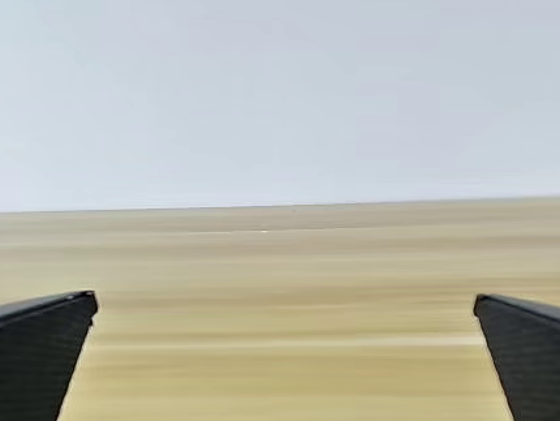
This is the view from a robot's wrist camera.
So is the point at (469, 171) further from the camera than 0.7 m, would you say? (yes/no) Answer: No.
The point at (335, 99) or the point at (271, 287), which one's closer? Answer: The point at (271, 287).
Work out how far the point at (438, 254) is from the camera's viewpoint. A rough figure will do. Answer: 0.42 m.
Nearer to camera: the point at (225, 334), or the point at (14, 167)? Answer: The point at (225, 334).
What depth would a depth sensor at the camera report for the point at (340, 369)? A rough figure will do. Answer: 0.25 m.
